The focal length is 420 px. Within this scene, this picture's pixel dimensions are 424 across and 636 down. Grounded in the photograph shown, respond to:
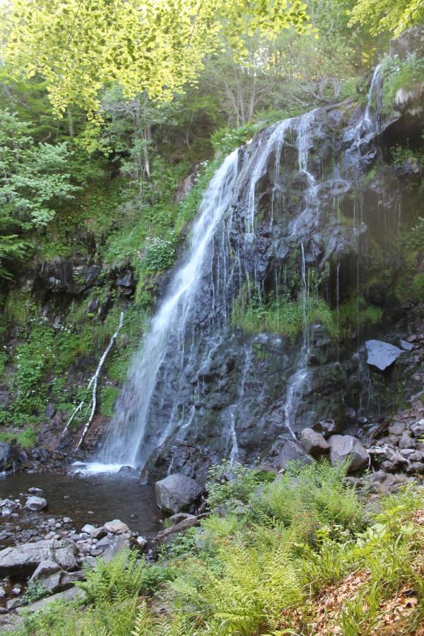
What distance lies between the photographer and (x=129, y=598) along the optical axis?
158 inches

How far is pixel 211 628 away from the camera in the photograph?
106 inches

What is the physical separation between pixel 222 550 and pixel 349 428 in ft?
20.2

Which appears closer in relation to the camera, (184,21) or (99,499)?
(184,21)

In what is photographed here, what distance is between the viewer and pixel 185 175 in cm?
1645

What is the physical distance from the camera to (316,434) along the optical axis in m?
7.77

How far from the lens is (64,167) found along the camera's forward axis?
15141mm

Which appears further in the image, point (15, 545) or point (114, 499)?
point (114, 499)

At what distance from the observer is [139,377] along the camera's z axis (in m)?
12.0

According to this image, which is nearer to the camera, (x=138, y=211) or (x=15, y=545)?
(x=15, y=545)

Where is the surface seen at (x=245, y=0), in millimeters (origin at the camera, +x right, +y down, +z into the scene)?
(430, -4066, 5383)

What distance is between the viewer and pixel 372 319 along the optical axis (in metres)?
9.88

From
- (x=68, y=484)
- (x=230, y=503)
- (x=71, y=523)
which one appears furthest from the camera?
(x=68, y=484)

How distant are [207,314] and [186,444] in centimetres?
328

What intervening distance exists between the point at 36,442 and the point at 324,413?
8.10m

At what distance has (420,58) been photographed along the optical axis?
31.1 feet

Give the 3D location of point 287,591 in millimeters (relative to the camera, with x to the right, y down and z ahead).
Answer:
(474, 1710, 2625)

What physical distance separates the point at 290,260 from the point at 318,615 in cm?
838

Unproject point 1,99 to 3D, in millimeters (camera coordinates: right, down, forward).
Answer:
(-7824, -8113, 15648)

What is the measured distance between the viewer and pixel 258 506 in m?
5.18

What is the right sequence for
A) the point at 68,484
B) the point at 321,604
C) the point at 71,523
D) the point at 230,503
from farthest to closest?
the point at 68,484
the point at 71,523
the point at 230,503
the point at 321,604

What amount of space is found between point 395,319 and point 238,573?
827cm

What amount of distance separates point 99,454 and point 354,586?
990 centimetres
